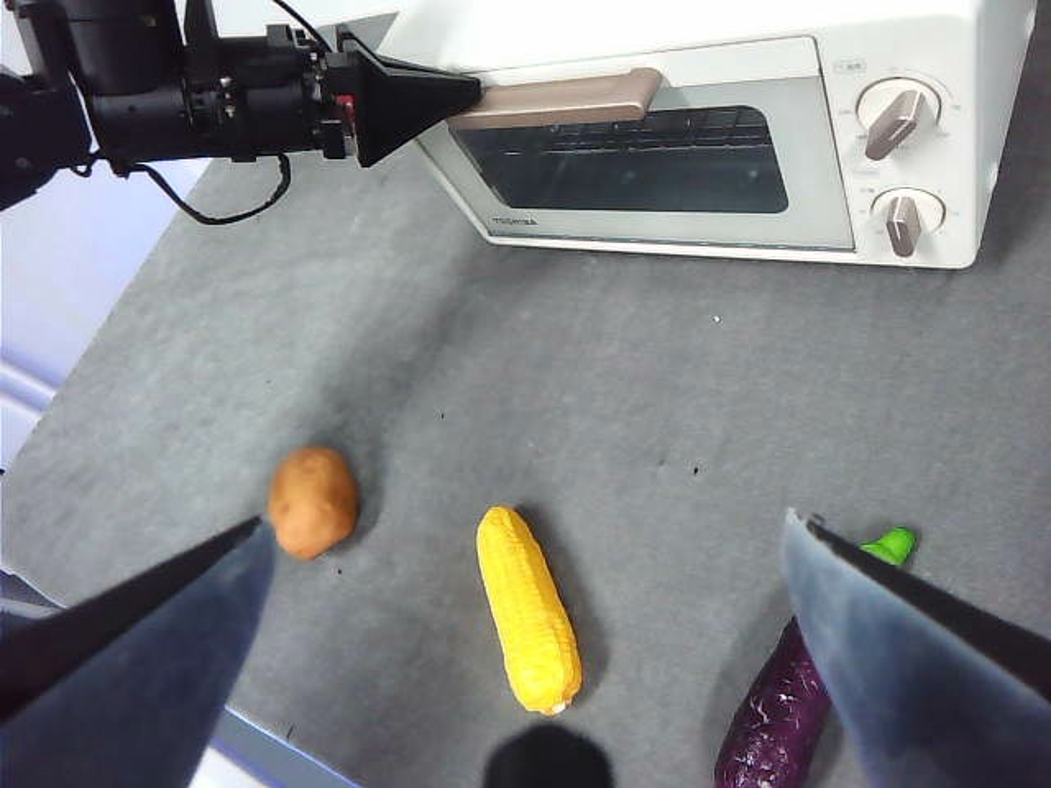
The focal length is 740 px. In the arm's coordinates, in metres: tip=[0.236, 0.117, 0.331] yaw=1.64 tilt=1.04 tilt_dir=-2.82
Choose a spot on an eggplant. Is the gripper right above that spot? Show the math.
Eggplant: pixel (787, 721)
Going straight down, the gripper lands at: (769, 773)
Gap right in the picture ≈ 0.013 m
Gap up in the picture ≈ 0.022 m
Picture right, in the arm's axes = (cos(yaw), sin(yaw)) = (cos(1.64), sin(1.64)) = (-0.069, 0.998)
Picture up, in the arm's axes = (-sin(yaw), cos(yaw)) = (-0.998, -0.069)
Move = gap right × picture right + gap up × picture up = 0.013 × (-0.069, 0.998) + 0.022 × (-0.998, -0.069) = (-0.023, 0.011) m
Target = tip + move = (0.236, 0.117) + (-0.023, 0.011) = (0.213, 0.128) m
Distance to move = √((-0.023)² + 0.011²) = 0.025 m
Lined up (within 0.02 m)? 0.025 ≥ 0.02, so no
